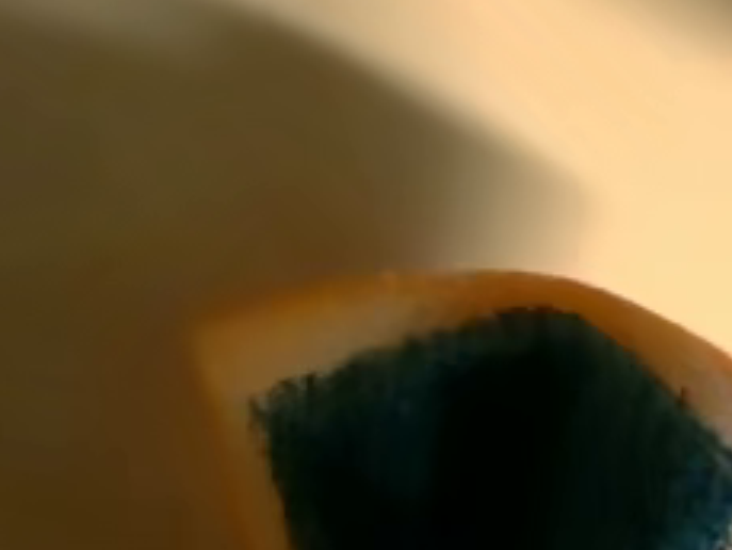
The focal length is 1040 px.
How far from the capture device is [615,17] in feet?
0.397

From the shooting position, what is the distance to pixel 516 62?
0.385ft

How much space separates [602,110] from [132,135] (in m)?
0.054

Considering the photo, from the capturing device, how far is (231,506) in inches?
4.20

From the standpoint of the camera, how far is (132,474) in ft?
0.338

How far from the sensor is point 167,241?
0.340ft

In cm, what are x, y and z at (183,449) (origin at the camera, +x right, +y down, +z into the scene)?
(-1.8, 1.7, 10.5)

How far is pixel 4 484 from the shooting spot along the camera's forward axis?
3.87 inches

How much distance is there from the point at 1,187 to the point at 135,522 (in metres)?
0.034

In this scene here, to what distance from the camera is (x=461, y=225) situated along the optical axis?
0.377ft

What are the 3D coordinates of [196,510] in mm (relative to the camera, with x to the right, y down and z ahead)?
(-17, 24, 106)

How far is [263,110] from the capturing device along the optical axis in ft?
0.351

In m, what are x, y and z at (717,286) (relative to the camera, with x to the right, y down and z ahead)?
(0.045, 0.001, 0.129)

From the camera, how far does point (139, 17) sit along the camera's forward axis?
0.102 m
